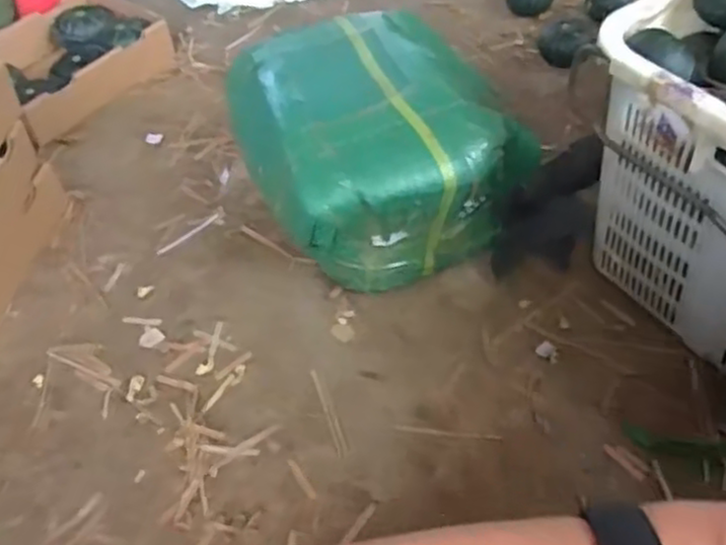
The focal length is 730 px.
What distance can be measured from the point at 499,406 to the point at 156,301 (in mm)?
508

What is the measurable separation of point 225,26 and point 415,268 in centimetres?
82.9

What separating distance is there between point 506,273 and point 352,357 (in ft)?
0.829

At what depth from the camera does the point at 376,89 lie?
898mm

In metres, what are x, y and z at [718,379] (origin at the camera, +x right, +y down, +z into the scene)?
(0.424, 0.128, 0.855)

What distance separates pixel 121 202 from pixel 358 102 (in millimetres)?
480

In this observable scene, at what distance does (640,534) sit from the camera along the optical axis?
270 millimetres

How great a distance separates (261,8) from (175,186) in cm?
55.3

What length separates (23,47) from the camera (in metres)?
1.416

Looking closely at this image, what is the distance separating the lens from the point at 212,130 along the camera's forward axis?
133.0 centimetres

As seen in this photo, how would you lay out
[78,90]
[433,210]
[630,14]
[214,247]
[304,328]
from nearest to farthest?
[630,14] < [433,210] < [304,328] < [214,247] < [78,90]

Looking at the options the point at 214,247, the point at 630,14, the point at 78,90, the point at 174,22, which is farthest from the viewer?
the point at 174,22

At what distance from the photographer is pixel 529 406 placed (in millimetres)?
842

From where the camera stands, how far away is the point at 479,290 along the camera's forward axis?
100.5 cm

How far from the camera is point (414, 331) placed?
0.971 metres

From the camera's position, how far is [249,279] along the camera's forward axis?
41.68 inches

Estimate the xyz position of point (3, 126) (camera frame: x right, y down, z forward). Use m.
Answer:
(-0.517, -0.209, 1.067)

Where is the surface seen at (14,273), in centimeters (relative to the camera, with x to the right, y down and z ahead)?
(-49.6, 0.2, 105.3)

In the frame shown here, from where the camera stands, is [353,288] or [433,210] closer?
[433,210]

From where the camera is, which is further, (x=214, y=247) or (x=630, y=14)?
(x=214, y=247)

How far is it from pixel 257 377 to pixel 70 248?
1.301ft

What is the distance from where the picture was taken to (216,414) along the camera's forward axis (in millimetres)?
910

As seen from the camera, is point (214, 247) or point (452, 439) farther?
point (214, 247)
